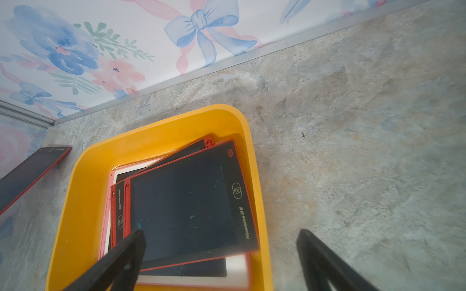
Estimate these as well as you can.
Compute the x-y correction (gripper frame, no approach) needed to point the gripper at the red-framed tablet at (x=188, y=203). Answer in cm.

left by 5.6 cm; down by 9.5 cm

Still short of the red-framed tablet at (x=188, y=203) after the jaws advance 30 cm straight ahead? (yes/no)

no

